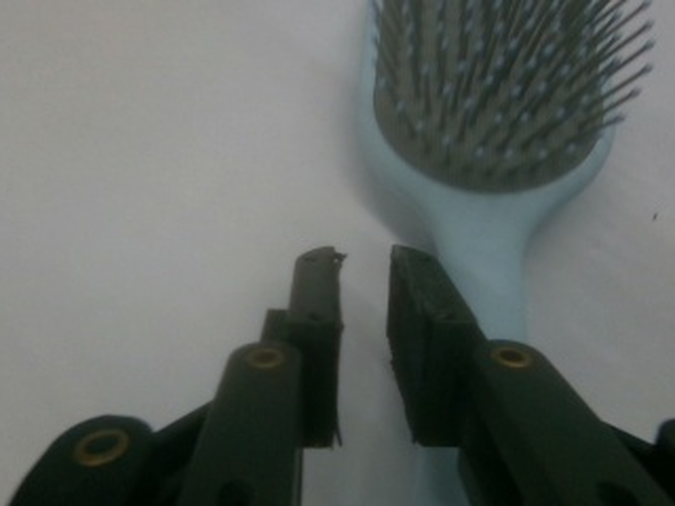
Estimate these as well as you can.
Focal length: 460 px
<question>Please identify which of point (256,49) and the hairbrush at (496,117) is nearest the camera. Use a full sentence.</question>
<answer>Between the hairbrush at (496,117) and point (256,49), the nearer to the camera turns out to be the hairbrush at (496,117).</answer>
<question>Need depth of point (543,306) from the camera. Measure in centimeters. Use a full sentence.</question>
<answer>Point (543,306) has a depth from the camera of 12.9 cm.</answer>
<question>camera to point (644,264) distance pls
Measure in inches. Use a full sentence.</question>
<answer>From where the picture was taken, point (644,264) is about 5.1 in away.</answer>
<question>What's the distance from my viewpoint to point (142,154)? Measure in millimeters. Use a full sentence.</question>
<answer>The depth of point (142,154) is 152 mm.</answer>
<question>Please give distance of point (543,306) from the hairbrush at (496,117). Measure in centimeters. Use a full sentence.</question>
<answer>The distance of point (543,306) from the hairbrush at (496,117) is about 6.0 cm.</answer>
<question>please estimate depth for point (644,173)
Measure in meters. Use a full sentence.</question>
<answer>The depth of point (644,173) is 0.139 m.</answer>
